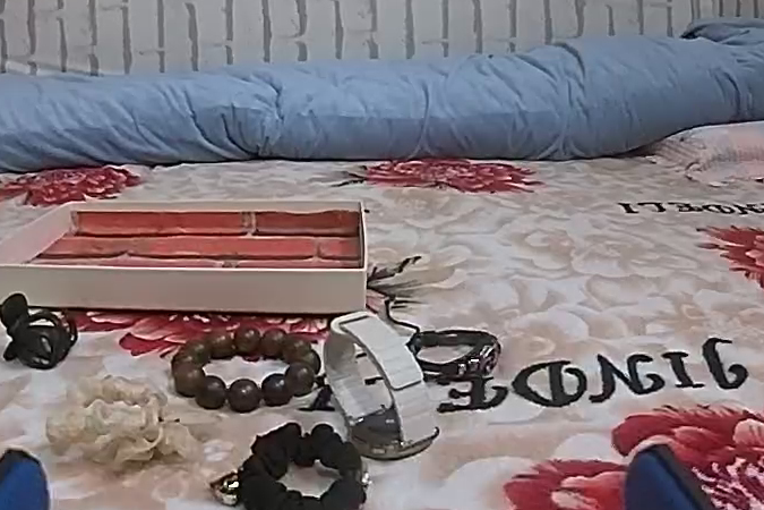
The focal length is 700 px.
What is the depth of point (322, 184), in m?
0.977
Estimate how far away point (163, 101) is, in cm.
115.3
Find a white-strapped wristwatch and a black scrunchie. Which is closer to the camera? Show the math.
White-strapped wristwatch: pixel (389, 409), depth ≈ 37.1 cm
Black scrunchie: pixel (289, 444), depth ≈ 31.5 cm
Comparison: 31.5 < 37.1
Answer: black scrunchie
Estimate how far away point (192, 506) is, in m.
0.281
